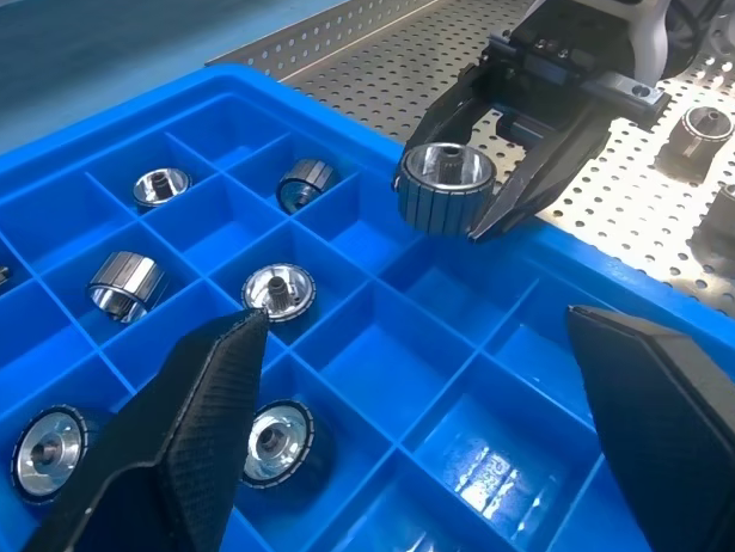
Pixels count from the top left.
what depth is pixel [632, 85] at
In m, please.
approx. 0.181 m
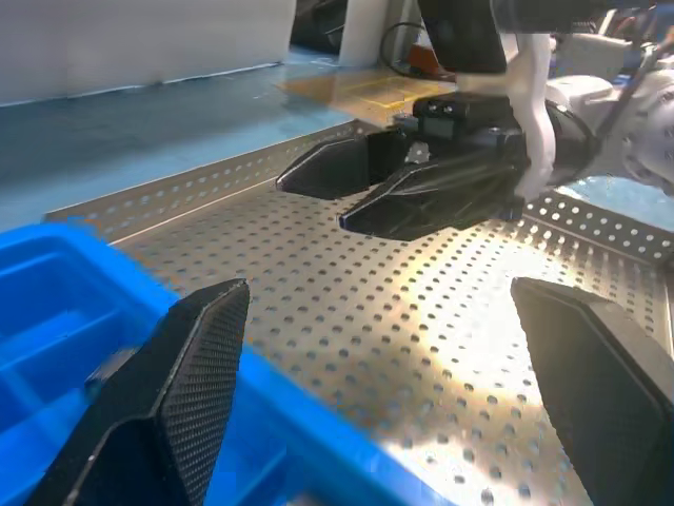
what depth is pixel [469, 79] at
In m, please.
approx. 0.200 m
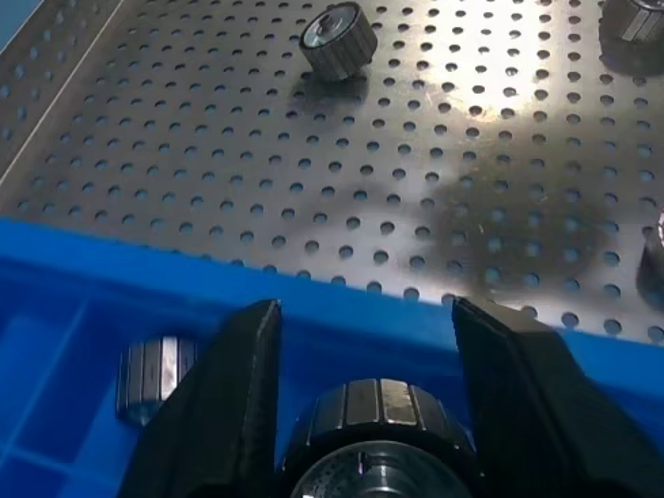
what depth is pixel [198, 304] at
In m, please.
approx. 0.153 m
